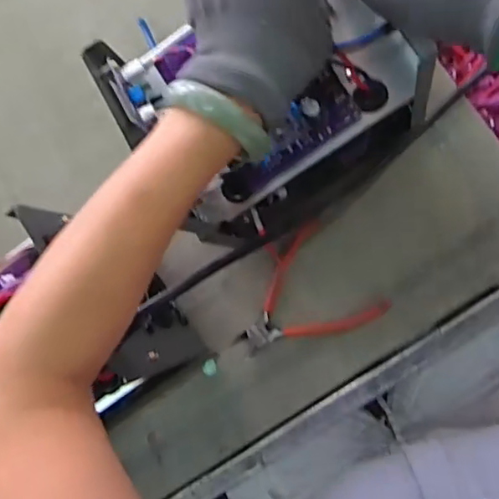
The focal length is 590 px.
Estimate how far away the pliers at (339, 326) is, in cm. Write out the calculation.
Edge pixels: (242, 336), (389, 302)
Physical size parallel to the image plane ≈ 14.4 cm
Apparent size = √((389 − 242)² + (336 − 302)²) = 151 px
Distance = focal length × physical size ÷ apparent size = 590 × 14.4 ÷ 151 = 56.3 cm
